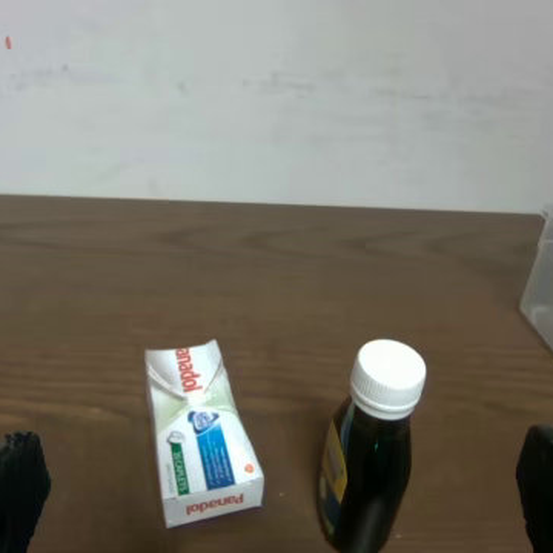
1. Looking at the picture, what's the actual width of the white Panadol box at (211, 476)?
around 1.8 in
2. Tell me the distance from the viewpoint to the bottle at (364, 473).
around 8.7 in
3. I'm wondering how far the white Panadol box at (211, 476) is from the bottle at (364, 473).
around 3.0 in
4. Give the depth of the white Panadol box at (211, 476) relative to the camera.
around 9.8 in
